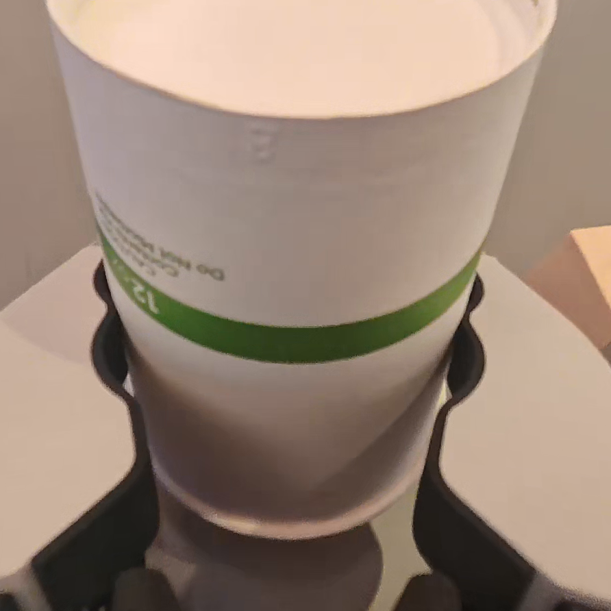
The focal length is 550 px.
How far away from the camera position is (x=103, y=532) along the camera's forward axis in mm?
67

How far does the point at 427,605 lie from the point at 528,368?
4.5 centimetres

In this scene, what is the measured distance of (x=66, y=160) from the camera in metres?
0.211

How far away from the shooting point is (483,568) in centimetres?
6.9

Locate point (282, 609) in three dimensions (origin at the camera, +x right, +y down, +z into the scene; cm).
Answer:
(-0.7, 8.4, 15.4)

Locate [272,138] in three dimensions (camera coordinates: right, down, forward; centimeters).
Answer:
(-0.4, -1.7, 5.5)

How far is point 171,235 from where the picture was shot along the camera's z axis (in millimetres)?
68

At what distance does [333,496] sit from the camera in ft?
0.369

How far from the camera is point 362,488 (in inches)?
4.50

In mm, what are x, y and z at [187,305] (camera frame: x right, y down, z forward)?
(-17, 0, 77)

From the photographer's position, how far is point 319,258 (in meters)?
0.067

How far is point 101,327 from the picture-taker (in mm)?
95

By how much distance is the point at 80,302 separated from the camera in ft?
0.332
